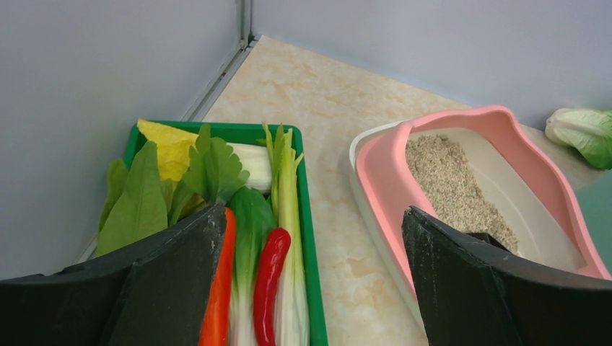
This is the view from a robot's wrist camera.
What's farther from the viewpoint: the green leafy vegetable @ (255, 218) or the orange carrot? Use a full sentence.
For the green leafy vegetable @ (255, 218) versus the orange carrot, the deeper object is the green leafy vegetable.
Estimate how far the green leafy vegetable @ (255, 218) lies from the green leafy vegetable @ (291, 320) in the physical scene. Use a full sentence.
In the real scene, the green leafy vegetable @ (291, 320) and the green leafy vegetable @ (255, 218) are separated by 122 mm, point to point.
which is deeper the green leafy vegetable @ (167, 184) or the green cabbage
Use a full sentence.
As for the green leafy vegetable @ (167, 184) and the green cabbage, the farther away is the green cabbage.
